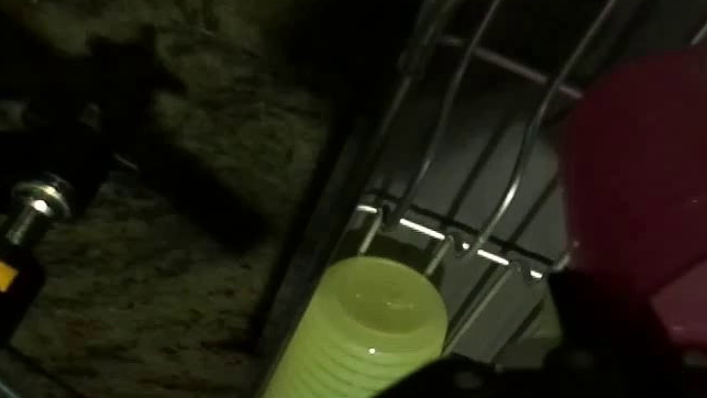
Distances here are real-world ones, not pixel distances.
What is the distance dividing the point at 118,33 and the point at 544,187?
0.199 metres

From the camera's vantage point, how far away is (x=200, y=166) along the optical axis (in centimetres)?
41.4

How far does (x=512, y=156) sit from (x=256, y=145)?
0.138m

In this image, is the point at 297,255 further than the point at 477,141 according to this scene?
Yes

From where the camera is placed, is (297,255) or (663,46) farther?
(297,255)

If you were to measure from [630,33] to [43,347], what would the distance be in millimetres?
462

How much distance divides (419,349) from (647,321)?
0.189 m

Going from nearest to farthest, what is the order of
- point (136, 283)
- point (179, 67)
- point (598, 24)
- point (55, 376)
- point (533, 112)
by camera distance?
point (598, 24) → point (533, 112) → point (179, 67) → point (136, 283) → point (55, 376)

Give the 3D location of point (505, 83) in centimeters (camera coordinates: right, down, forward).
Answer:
(5.4, -4.1, 28.5)

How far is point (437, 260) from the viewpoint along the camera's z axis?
343mm

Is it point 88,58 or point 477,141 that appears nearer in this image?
point 477,141

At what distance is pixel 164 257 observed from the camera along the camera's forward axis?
1.548 ft

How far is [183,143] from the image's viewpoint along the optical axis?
1.332 feet

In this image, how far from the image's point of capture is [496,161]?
0.313 meters

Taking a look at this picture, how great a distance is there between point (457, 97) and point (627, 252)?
0.498ft

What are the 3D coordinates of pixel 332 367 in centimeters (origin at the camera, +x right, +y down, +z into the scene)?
(-0.8, 6.7, 32.1)

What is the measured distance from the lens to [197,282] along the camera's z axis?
482 mm

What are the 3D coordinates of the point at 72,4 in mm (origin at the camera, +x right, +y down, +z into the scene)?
(-121, -84, 370)

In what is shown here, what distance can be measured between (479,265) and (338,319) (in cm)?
7.3

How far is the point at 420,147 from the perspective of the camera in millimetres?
309

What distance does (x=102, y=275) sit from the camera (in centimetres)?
49.8

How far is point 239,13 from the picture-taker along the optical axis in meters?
0.350

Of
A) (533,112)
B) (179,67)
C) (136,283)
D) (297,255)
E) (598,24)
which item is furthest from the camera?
(136,283)
